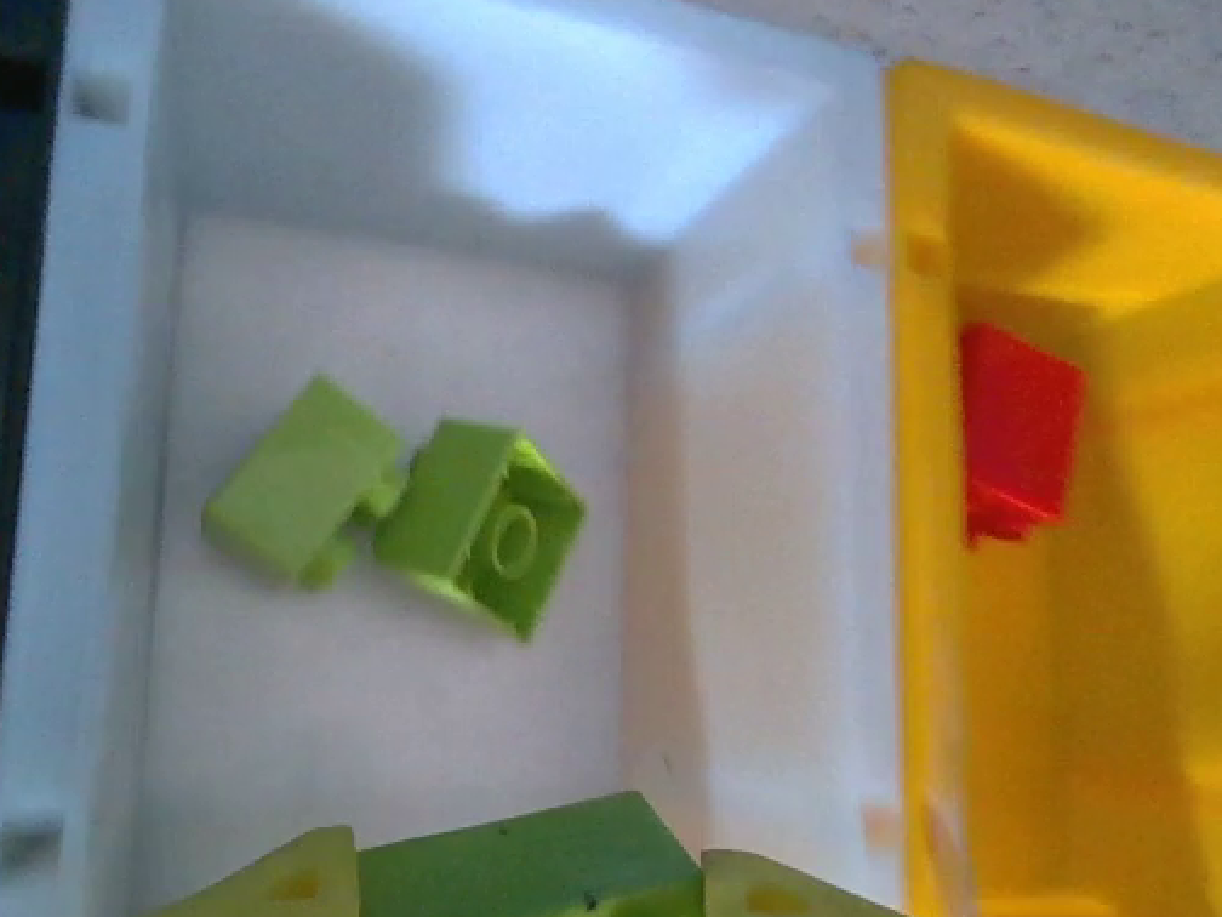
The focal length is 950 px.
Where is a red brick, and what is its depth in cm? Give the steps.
Location: (1017, 433)
Opposite edges: (1018, 338), (1029, 534)
Apparent size = √((1029 - 1018)² + (534 - 338)²) = 196 px
Actual size ≈ 4.5 cm
Distance from the camera = focal length · actual size / apparent size = 950 · 4.5 / 196 = 21.8 cm
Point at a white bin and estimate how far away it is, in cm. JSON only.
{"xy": [757, 559], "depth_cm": 16.3}
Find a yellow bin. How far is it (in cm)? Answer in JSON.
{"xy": [1181, 704], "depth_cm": 22.0}
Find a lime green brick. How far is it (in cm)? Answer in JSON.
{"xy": [522, 906], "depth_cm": 8.1}
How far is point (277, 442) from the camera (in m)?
0.16
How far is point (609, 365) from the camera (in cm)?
21.7
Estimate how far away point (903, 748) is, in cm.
13.8
